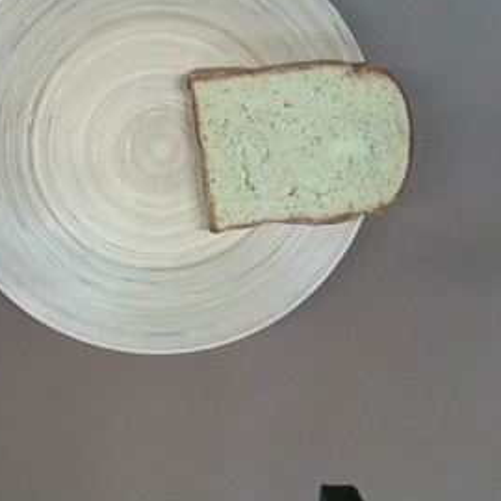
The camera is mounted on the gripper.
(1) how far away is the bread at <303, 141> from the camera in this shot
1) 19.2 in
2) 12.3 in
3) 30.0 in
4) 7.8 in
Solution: 1)
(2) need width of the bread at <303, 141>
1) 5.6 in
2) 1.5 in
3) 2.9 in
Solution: 1)
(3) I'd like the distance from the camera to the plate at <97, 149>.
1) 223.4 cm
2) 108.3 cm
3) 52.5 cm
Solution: 3)
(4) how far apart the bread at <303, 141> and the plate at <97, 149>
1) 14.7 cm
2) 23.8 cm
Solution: 1)
